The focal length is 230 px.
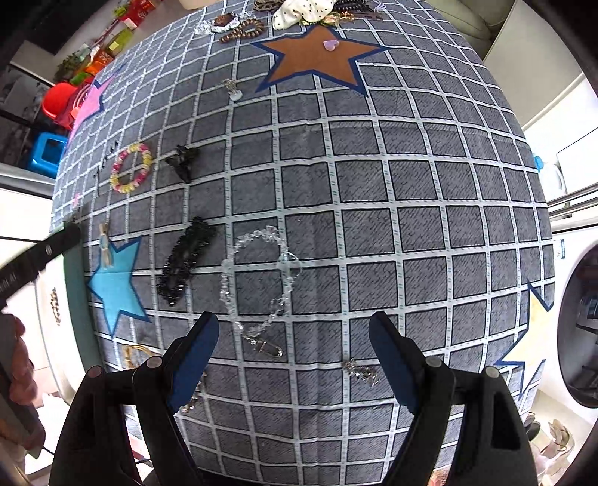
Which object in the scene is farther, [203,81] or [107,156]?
[107,156]

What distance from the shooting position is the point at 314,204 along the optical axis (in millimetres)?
167

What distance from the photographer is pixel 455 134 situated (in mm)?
148

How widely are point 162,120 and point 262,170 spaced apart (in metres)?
0.155

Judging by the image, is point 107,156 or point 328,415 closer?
point 328,415

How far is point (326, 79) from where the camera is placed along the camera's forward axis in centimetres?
16.9

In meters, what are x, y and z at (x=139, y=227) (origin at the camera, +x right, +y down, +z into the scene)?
(-0.155, -0.029, 0.194)

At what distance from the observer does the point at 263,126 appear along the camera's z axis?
176mm

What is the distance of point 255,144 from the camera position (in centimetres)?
17.6

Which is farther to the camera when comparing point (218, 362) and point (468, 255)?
point (218, 362)

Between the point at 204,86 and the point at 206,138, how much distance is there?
82mm

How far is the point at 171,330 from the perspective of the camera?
18.2cm

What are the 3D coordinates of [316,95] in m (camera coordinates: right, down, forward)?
(0.021, -0.143, 0.170)

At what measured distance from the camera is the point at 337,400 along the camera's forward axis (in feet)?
0.507

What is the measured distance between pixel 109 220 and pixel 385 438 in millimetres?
368

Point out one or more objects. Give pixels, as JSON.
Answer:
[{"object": "front-loading washing machine", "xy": [577, 321]}]

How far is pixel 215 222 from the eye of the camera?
17.9cm

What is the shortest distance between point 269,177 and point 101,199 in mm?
231
